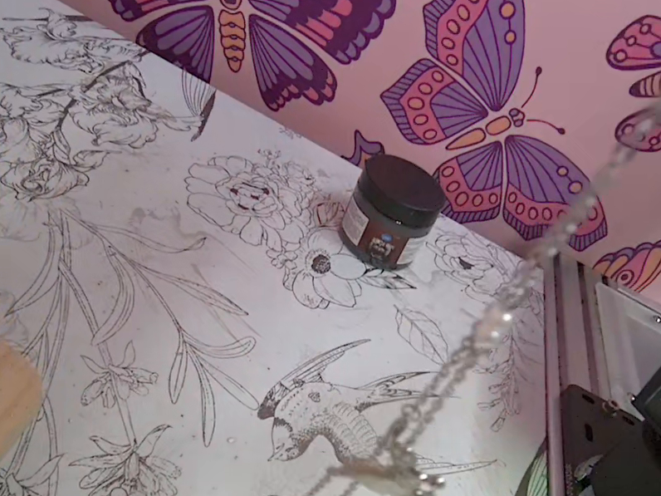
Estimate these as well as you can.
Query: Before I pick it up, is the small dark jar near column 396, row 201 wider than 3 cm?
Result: yes
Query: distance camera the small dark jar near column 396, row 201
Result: 16.4 in
